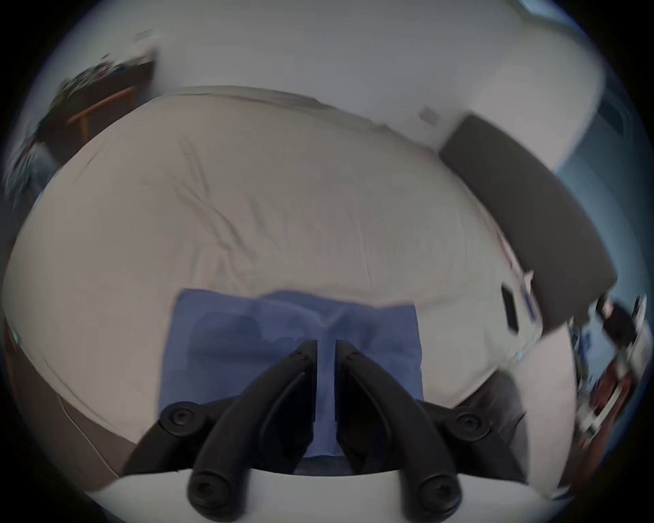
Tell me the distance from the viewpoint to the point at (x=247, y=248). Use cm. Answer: Around 23.4 centimetres.
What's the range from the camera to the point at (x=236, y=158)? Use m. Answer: Around 0.333 metres.
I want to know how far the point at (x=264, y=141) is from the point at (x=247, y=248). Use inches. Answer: Around 13.2 inches.
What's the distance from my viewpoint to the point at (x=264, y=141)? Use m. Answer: Around 0.406 metres.
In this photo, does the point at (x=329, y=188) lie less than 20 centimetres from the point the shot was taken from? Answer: Nope.
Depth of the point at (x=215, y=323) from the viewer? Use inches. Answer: Around 6.6 inches.
